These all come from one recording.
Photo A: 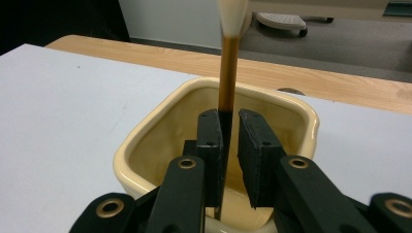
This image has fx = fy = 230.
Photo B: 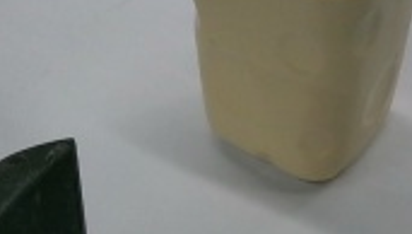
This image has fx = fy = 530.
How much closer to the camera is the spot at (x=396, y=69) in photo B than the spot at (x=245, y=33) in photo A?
1544 millimetres.
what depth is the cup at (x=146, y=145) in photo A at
Approximately 119 millimetres.
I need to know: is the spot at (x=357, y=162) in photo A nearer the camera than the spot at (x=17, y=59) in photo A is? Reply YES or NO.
YES.
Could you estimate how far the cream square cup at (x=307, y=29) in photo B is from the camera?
Approximately 188 millimetres.
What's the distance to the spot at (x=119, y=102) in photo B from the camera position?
Approximately 310 millimetres.
